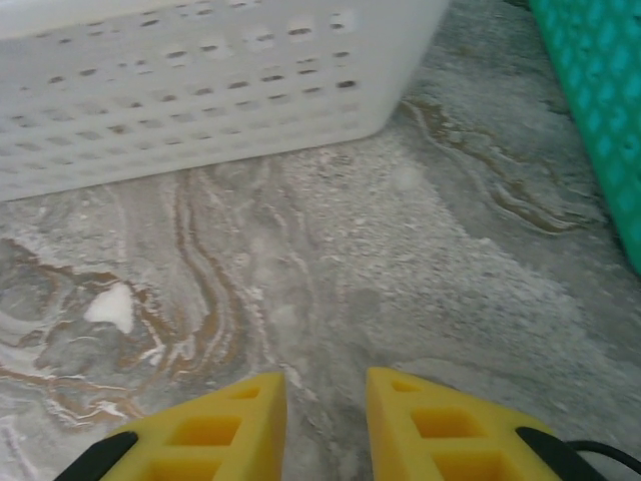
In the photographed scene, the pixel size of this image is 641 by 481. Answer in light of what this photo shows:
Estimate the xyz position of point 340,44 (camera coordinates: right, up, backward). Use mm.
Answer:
(5, 49, -97)

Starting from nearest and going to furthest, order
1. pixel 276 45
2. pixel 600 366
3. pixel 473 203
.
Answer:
pixel 276 45 < pixel 600 366 < pixel 473 203

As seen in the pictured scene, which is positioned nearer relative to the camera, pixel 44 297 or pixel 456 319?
pixel 456 319

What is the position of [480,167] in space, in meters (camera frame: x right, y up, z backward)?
(0.064, 0.029, -0.156)

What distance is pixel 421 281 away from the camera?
0.141 meters

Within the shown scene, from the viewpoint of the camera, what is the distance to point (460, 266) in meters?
0.141

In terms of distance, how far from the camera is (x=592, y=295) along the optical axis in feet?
0.431

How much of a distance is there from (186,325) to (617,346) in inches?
5.78

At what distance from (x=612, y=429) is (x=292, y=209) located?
0.419 feet

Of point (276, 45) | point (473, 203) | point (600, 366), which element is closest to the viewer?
point (276, 45)

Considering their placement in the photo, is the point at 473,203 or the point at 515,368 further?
the point at 473,203

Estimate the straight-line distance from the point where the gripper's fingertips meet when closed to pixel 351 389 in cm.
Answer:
3.9

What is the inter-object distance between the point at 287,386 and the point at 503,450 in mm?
86

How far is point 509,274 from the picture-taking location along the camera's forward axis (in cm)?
13.8

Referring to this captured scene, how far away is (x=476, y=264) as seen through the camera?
0.141 meters

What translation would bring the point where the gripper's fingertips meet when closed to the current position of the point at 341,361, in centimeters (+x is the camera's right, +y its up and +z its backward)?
(0.5, -0.6, -4.0)

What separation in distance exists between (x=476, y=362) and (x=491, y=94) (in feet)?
0.375

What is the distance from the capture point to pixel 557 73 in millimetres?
159

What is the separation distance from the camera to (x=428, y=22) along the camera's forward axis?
0.101 metres

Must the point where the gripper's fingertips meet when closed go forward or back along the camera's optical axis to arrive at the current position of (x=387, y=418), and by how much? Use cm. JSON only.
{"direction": "back", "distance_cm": 2.5}

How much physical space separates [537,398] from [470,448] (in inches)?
3.13

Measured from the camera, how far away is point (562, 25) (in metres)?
0.149

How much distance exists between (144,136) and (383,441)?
11.5 centimetres

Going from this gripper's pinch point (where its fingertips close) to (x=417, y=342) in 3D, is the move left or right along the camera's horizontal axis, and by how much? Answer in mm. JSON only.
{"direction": "right", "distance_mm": 31}

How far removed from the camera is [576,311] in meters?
0.130

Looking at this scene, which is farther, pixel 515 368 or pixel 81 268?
pixel 81 268

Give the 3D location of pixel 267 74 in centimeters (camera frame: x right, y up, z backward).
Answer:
(-1.4, 4.5, -10.5)
